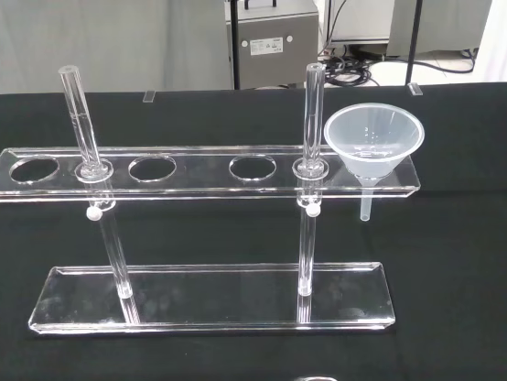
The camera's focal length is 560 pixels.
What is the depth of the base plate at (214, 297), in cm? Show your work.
Actual size ~ 40.5 cm
Edges: (38, 300), (388, 295)
Size in the image = sqrt((388 - 38)**2 + (300 - 295)**2) = 350 px
Distance = focal length * actual size / size in the image = 560 * 40.5 / 350 = 64.8 cm
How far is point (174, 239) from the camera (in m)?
0.73
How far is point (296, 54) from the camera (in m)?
2.11
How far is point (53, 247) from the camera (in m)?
0.72
